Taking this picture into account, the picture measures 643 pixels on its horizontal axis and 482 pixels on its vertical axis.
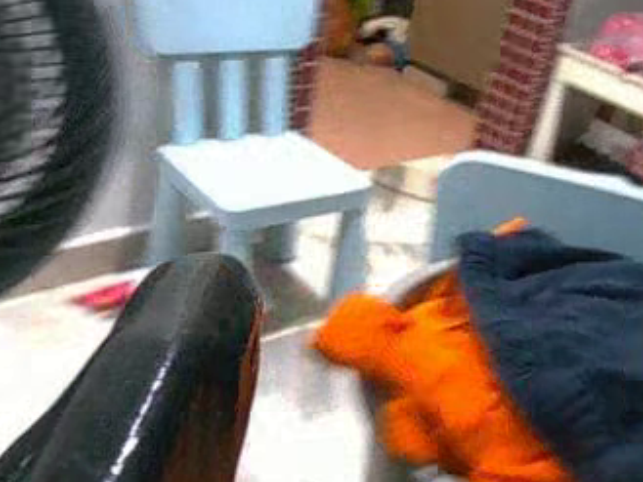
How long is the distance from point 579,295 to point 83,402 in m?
0.504

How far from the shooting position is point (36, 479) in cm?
6.3

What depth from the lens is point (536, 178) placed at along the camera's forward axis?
2.177 ft

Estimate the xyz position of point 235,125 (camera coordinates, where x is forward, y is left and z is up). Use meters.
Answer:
(1.519, 0.159, 0.217)

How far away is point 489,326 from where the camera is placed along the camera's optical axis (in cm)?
48.3

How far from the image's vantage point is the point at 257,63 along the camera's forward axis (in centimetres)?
152.9

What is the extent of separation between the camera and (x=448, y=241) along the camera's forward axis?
27.37 inches

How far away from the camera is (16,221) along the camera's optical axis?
1.559 ft

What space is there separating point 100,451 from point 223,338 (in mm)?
19

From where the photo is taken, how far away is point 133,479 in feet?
0.205

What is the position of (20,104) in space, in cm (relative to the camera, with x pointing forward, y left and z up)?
(46.4, 16.7, 7.6)

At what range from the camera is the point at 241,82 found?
1501 millimetres

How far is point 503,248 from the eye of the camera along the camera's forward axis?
58.4 centimetres

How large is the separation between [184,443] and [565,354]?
41.3cm

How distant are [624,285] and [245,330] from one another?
0.553 m

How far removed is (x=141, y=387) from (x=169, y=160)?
1.387 metres

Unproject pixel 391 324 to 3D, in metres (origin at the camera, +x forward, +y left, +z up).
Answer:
(0.481, -0.043, -0.052)

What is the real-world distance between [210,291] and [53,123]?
16.57 inches
